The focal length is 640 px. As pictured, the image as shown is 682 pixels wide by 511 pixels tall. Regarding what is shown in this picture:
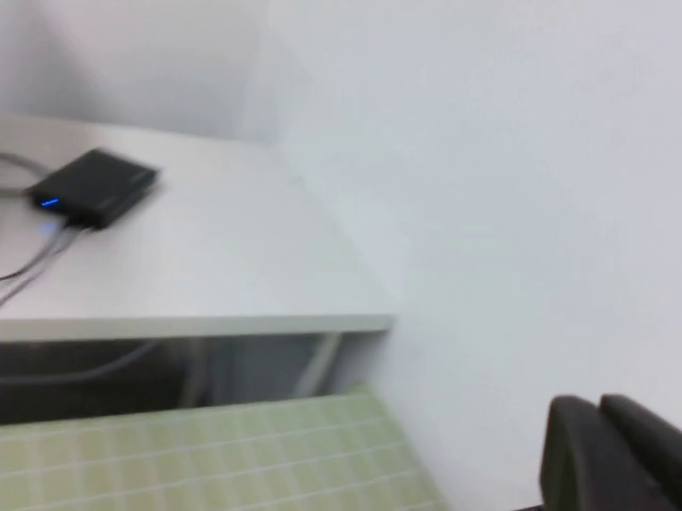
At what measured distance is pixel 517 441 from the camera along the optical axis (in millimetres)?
794

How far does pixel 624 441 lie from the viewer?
0.097 m

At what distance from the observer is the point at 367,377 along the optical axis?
3.578 feet

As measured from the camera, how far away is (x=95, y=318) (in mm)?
803

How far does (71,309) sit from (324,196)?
22.72 inches

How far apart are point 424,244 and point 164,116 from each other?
0.766 m

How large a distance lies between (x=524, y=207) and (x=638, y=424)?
0.726 metres

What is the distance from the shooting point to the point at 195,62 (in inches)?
55.58

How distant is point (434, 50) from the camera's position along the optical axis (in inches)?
37.78

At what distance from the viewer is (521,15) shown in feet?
2.646

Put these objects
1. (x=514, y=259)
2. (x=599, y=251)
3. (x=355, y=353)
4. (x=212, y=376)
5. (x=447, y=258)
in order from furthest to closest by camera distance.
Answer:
(x=212, y=376), (x=355, y=353), (x=447, y=258), (x=514, y=259), (x=599, y=251)

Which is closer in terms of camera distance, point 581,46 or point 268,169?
point 581,46

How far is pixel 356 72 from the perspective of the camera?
115.4 cm

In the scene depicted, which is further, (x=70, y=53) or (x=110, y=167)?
(x=70, y=53)

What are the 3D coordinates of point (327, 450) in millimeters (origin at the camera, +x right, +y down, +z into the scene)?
(-14, 232, 827)

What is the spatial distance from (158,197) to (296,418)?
465 mm

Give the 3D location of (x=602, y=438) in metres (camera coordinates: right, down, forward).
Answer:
(0.039, 0.025, 0.097)

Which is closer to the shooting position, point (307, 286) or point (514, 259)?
point (514, 259)

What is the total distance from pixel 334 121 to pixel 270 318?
471 millimetres

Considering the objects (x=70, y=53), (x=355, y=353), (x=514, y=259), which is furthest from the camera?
(x=70, y=53)

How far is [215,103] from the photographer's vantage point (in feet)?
4.894

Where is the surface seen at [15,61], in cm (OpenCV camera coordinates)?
(-62.4, -40.3, 125.7)

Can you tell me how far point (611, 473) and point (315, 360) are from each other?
1.058m
